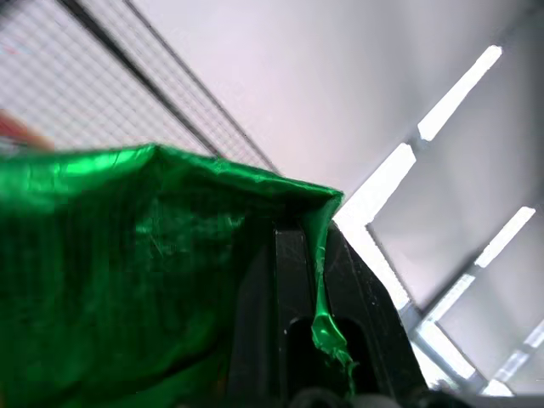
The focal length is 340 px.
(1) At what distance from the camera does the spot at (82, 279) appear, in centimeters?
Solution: 8.8 cm or so.
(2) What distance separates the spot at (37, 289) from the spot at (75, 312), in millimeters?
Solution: Approximately 11 mm.
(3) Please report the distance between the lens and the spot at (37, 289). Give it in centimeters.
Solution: I'd estimate 8.3 cm.
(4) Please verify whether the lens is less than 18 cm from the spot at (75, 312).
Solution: yes
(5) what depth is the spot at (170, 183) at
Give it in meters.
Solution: It's roughly 0.088 m from the lens.
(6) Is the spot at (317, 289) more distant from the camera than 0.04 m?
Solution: yes
